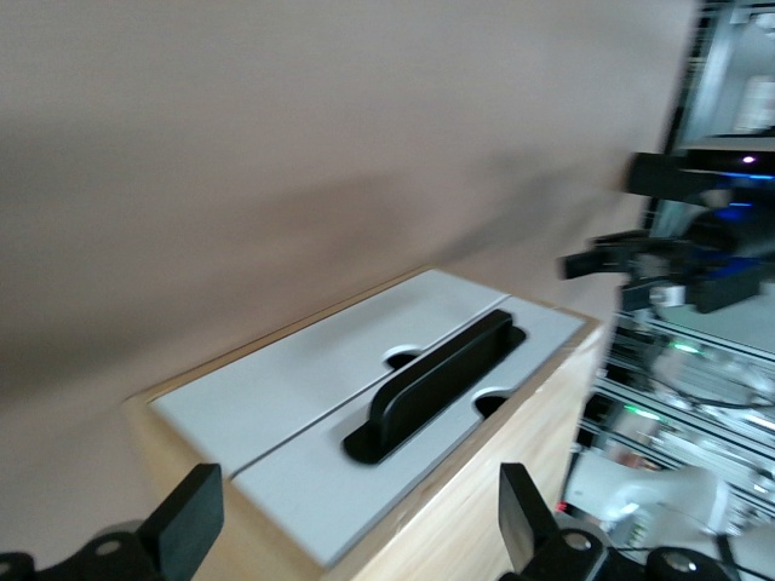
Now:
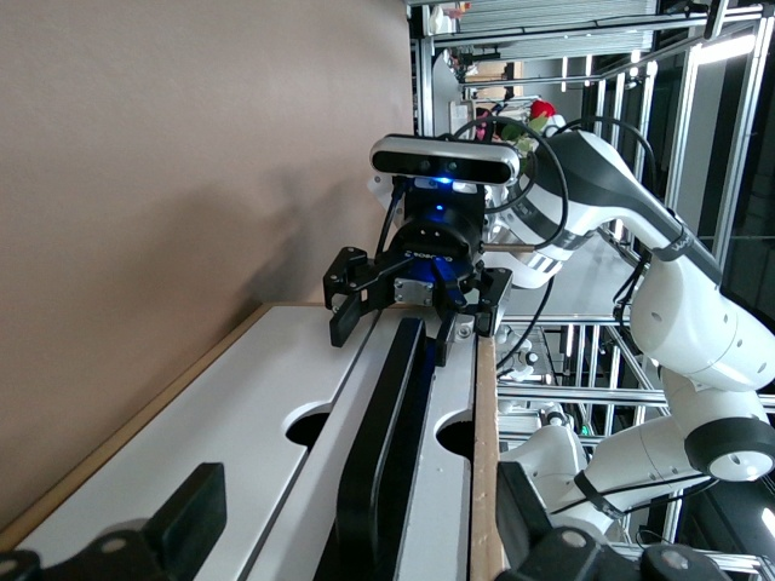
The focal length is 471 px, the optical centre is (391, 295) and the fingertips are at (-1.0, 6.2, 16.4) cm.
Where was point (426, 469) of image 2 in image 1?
[450, 414]
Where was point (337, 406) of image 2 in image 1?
[424, 353]
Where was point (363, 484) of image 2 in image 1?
[388, 397]
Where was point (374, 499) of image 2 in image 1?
[391, 408]
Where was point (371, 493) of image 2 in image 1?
[389, 403]
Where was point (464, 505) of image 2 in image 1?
[457, 441]
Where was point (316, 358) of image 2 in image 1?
[435, 317]
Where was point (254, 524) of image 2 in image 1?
[339, 398]
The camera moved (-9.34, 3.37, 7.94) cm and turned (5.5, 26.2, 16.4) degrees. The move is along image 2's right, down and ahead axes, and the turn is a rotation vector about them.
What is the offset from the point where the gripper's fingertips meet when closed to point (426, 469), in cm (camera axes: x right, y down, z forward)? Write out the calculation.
In image 1: (450, 414)
Lens distortion: small
With the camera's turn undone = (450, 414) rotated by (-5.5, -26.2, -16.4) degrees = (271, 477)
Parallax in x = 271 - 426 = -155 px
Pixels from centre = 271 - 391 = -120 px
Depth = (focal length * move right - pixels from centre * move ahead) / parallax = (471 * (-9.34) - (-120) * 7.94) / (-155) = (-4399.14 - (-952.8)) / (-155) = -3446.34 / (-155) = 22.2 cm
Right of the camera = (x - centre x) * depth / focal length = (426 - 391) * 22.2 / 471 = 1.6 cm
Down from the camera = (y - centre y) * depth / focal length = (469 - 295) * 22.2 / 471 = 8.2 cm
From the fingertips = (right, down, depth) - fingertips = (1.6, 8.2, 22.2) - (-1.0, 6.2, 16.4) = (2.6, 2.0, 5.8) cm
Between the fingers? no
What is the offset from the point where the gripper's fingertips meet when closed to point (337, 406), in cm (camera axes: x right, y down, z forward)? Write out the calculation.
In image 1: (424, 353)
Lens distortion: small
With the camera's turn undone = (424, 353) rotated by (-5.5, -26.2, -16.4) degrees = (225, 425)
Parallax in x = 225 - 337 = -112 px
Pixels from centre = 225 - 391 = -166 px
Depth = (focal length * move right - pixels from centre * move ahead) / parallax = (471 * (-9.34) - (-166) * 7.94) / (-112) = (-4399.14 - (-1318.04)) / (-112) = -3081.1 / (-112) = 27.5 cm
Right of the camera = (x - centre x) * depth / focal length = (337 - 391) * 27.5 / 471 = -3.2 cm
Down from the camera = (y - centre y) * depth / focal length = (406 - 295) * 27.5 / 471 = 6.5 cm
From the fingertips = (right, down, depth) - fingertips = (-3.2, 6.5, 27.5) - (-1.0, 6.2, 16.4) = (-2.2, 0.3, 11.1) cm
Between the fingers? no
